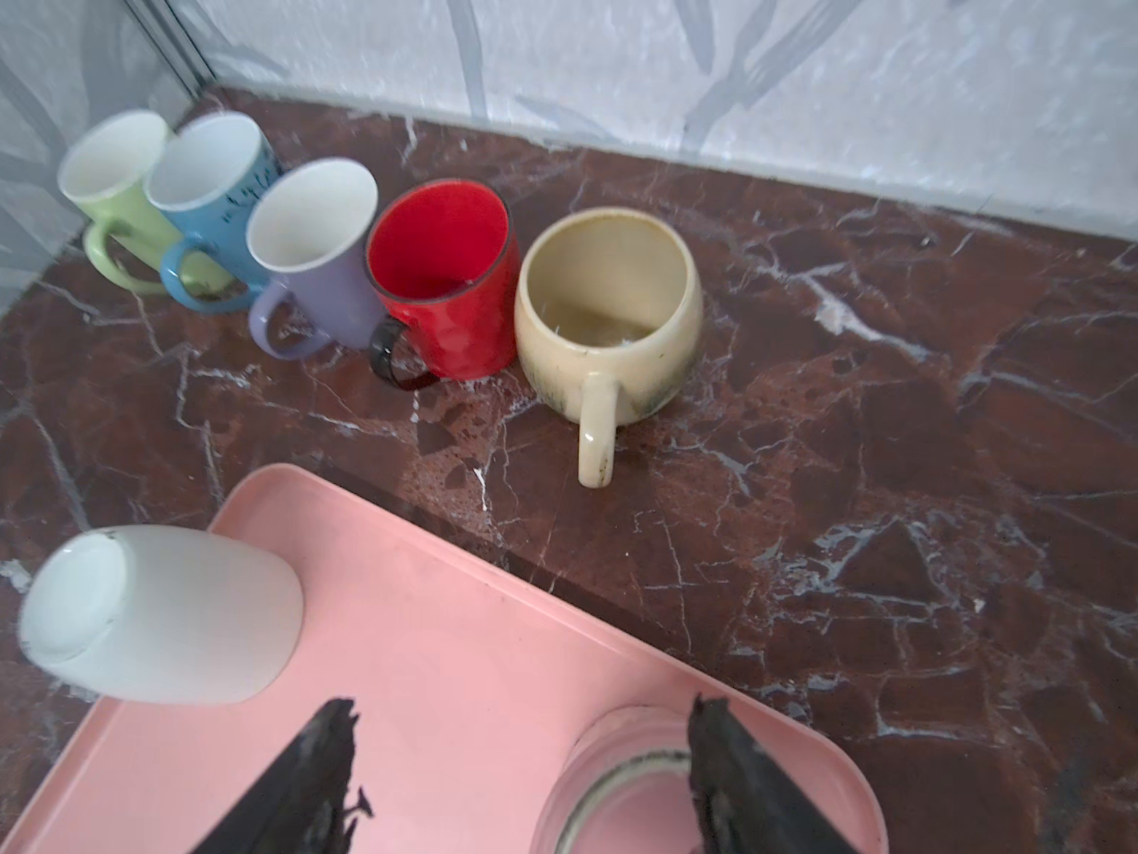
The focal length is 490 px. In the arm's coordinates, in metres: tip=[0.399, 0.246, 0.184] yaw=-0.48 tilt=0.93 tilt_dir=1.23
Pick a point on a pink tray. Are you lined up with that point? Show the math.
Pink tray: at (477, 669)
Where the gripper would land if lowered straight down: (583, 709)
Gap right in the picture: about -0.055 m
Gap up in the picture: about 0.017 m
Picture right, in the arm's axes = (cos(yaw), sin(yaw)) = (cos(-0.48), sin(-0.48)) = (0.887, -0.462)
Picture up, in the arm's axes = (-sin(yaw), cos(yaw)) = (0.462, 0.887)
Move = gap right * picture right + gap up * picture up = -0.055 * (0.887, -0.462) + 0.017 * (0.462, 0.887) = (-0.041, 0.040) m
Goal = tip + move = (0.399, 0.246) + (-0.041, 0.040) = (0.358, 0.286) m
Distance to move = sqrt((-0.041)^2 + 0.040^2) = 0.057 m
Lined up (within 0.02 m)? 0.057 >= 0.02, so no
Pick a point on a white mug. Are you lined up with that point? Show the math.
White mug: at (162, 614)
Where the gripper would land if lowered straight down: (583, 709)
Gap right in the picture: about -0.178 m
Gap up in the picture: about 0.034 m
Picture right, in the arm's axes = (cos(yaw), sin(yaw)) = (cos(-0.48), sin(-0.48)) = (0.887, -0.462)
Picture up, in the arm's axes = (-sin(yaw), cos(yaw)) = (0.462, 0.887)
Move = gap right * picture right + gap up * picture up = -0.178 * (0.887, -0.462) + 0.034 * (0.462, 0.887) = (-0.142, 0.112) m
Goal = tip + move = (0.399, 0.246) + (-0.142, 0.112) = (0.257, 0.358) m
Distance to move = sqrt((-0.142)^2 + 0.112^2) = 0.181 m
Lined up (within 0.02 m)? 0.181 >= 0.02, so no
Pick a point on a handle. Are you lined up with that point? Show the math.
Handle: at (599, 390)
Where the gripper would land if lowered straight down: (583, 709)
Gap right in the picture: about 0.019 m
Gap up in the picture: about 0.127 m
Picture right, in the arm's axes = (cos(yaw), sin(yaw)) = (cos(-0.48), sin(-0.48)) = (0.887, -0.462)
Picture up, in the arm's axes = (-sin(yaw), cos(yaw)) = (0.462, 0.887)
Move = gap right * picture right + gap up * picture up = 0.019 * (0.887, -0.462) + 0.127 * (0.462, 0.887) = (0.076, 0.104) m
Goal = tip + move = (0.399, 0.246) + (0.076, 0.104) = (0.475, 0.350) m
Distance to move = sqrt(0.076^2 + 0.104^2) = 0.129 m
Lined up (within 0.02 m)? 0.129 >= 0.02, so no
